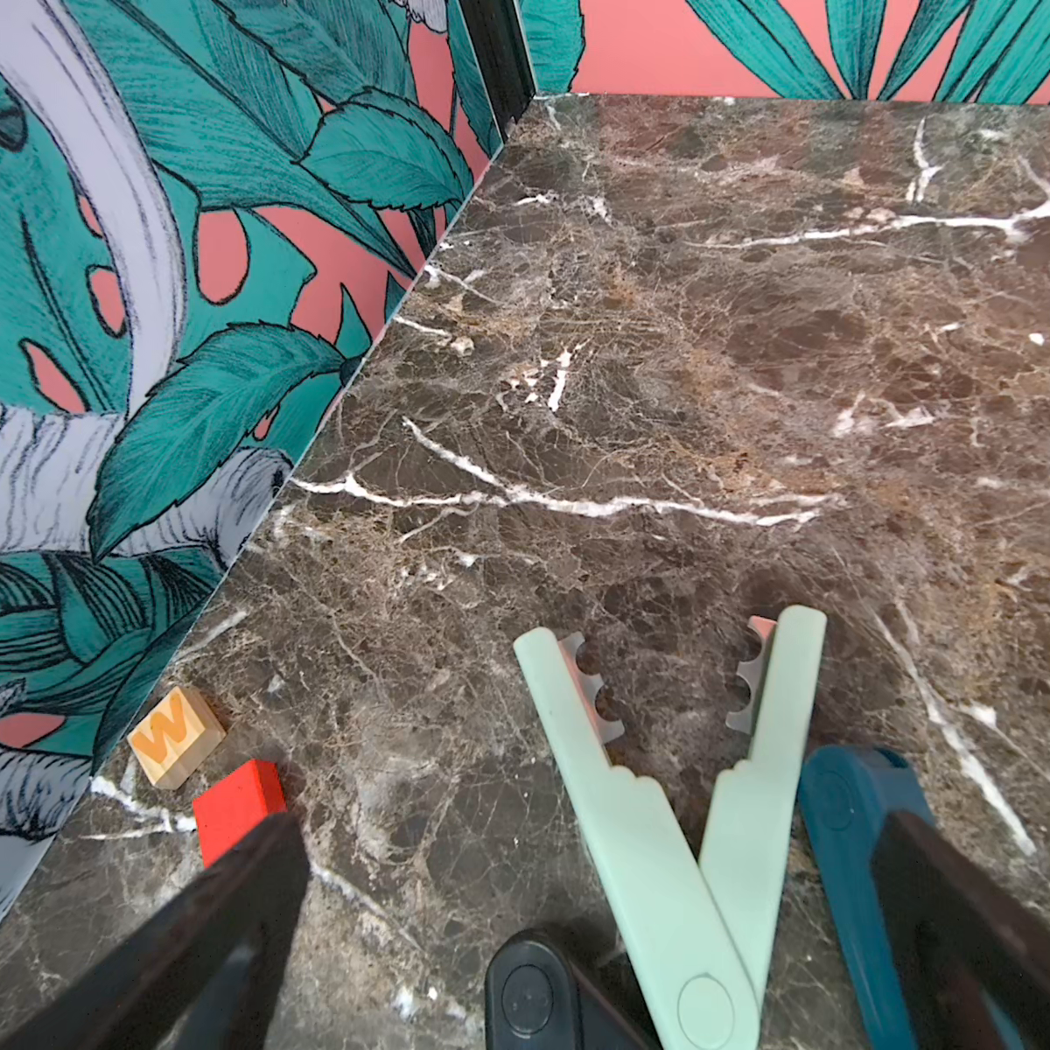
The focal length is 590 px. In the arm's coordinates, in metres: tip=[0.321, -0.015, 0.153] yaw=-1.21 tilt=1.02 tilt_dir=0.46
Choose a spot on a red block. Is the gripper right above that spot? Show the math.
Red block: pixel (246, 796)
Where the gripper would land: (645, 863)
Offset right in the picture ≈ -0.164 m
Offset up in the picture ≈ 0.024 m
Picture right, in the arm's axes = (cos(yaw), sin(yaw)) = (cos(-1.21), sin(-1.21)) = (0.353, -0.936)
Picture up, in the arm's axes = (-sin(yaw), cos(yaw)) = (0.936, 0.353)
Move = offset right × picture right + offset up × picture up = -0.164 × (0.353, -0.936) + 0.024 × (0.936, 0.353) = (-0.035, 0.162) m
Target = tip + move = (0.321, -0.015) + (-0.035, 0.162) = (0.286, 0.147) m
Length of the move = √((-0.035)² + 0.162²) = 0.166 m
Lined up (within 0.02 m)? 0.166 ≥ 0.02, so no
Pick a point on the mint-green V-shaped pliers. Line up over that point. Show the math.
Mint-green V-shaped pliers: pixel (696, 913)
Where the gripper would land: (645, 863)
Offset right in the picture ≈ 0.016 m
Offset up in the picture ≈ -0.012 m
Picture right, in the arm's axes = (cos(yaw), sin(yaw)) = (cos(-1.21), sin(-1.21)) = (0.353, -0.936)
Picture up, in the arm's axes = (-sin(yaw), cos(yaw)) = (0.936, 0.353)
Move = offset right × picture right + offset up × picture up = 0.016 × (0.353, -0.936) + (-0.012) × (0.936, 0.353) = (-0.006, -0.019) m
Target = tip + move = (0.321, -0.015) + (-0.006, -0.019) = (0.315, -0.034) m
Length of the move = √((-0.006)² + (-0.019)²) = 0.01992 m
Lined up already (within 0.02 m)? 0.01992 < 0.02, so yes
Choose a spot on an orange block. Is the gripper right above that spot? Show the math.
Orange block: pixel (176, 734)
Where the gripper would land: (645, 863)
Offset right in the picture ≈ -0.207 m
Offset up in the picture ≈ 0.049 m
Picture right, in the arm's axes = (cos(yaw), sin(yaw)) = (cos(-1.21), sin(-1.21)) = (0.353, -0.936)
Picture up, in the arm's axes = (-sin(yaw), cos(yaw)) = (0.936, 0.353)
Move = offset right × picture right + offset up × picture up = -0.207 × (0.353, -0.936) + 0.049 × (0.936, 0.353) = (-0.027, 0.211) m
Target = tip + move = (0.321, -0.015) + (-0.027, 0.211) = (0.294, 0.196) m
Length of the move = √((-0.027)² + 0.211²) = 0.213 m
Lined up (within 0.02 m)? 0.213 ≥ 0.02, so no
